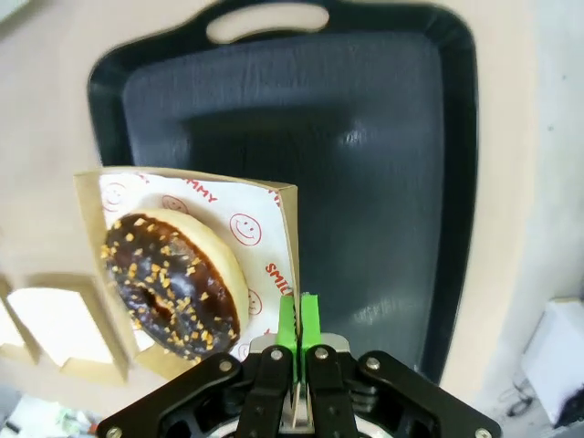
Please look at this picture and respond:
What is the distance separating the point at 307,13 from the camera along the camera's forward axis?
7.71 inches

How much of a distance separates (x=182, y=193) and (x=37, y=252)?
11.36 inches

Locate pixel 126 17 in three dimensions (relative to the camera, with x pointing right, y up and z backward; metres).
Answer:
(-0.134, 0.168, -0.204)

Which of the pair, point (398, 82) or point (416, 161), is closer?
point (398, 82)

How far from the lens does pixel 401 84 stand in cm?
21.7

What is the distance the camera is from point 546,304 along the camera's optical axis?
4.396ft

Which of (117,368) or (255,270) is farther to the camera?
(117,368)

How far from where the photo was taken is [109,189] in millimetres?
160

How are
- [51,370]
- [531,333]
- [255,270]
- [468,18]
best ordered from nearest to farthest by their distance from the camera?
[255,270], [468,18], [51,370], [531,333]

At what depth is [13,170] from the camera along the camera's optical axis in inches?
10.22

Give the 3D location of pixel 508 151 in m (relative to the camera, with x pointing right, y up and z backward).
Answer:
(0.183, 0.064, -0.234)

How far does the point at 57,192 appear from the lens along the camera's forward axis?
10.55 inches

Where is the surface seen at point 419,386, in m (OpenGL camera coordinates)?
(0.036, -0.046, -0.082)

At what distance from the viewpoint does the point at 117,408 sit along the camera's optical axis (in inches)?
16.32

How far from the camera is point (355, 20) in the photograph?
0.635 feet

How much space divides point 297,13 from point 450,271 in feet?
0.789

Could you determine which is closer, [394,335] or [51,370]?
[394,335]

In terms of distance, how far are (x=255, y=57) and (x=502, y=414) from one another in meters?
2.630

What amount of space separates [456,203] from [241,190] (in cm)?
18.3

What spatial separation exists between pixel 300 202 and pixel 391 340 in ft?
0.574

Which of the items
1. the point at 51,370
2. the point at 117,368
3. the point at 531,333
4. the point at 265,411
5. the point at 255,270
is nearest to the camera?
the point at 265,411

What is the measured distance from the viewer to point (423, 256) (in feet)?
0.896

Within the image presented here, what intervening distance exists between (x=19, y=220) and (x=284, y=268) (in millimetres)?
337
